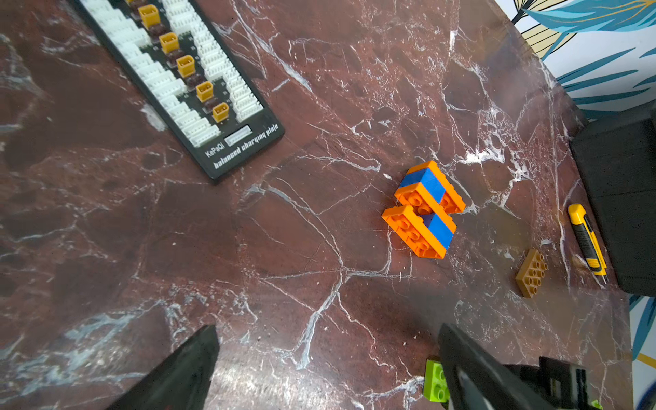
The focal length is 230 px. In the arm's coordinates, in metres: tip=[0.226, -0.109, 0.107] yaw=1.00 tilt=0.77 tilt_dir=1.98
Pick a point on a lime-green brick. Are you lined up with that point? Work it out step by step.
Lime-green brick: at (436, 390)
Going straight down, the gripper lands at: (267, 290)
Offset right in the image ≈ 0.163 m
Offset up in the image ≈ -0.101 m
Image right, in the arm's axes = (cos(yaw), sin(yaw)) = (cos(1.00), sin(1.00)) = (0.540, 0.841)
Image up, in the arm's axes = (-sin(yaw), cos(yaw)) = (-0.841, 0.540)
Move = offset right × image right + offset up × image up = 0.163 × (0.540, 0.841) + (-0.101) × (-0.841, 0.540) = (0.173, 0.083) m
Target = tip + move = (0.226, -0.109) + (0.173, 0.083) = (0.399, -0.026) m
Distance to move = √(0.173² + 0.083²) = 0.192 m
Lined up (within 0.02 m)? 0.192 ≥ 0.02, so no
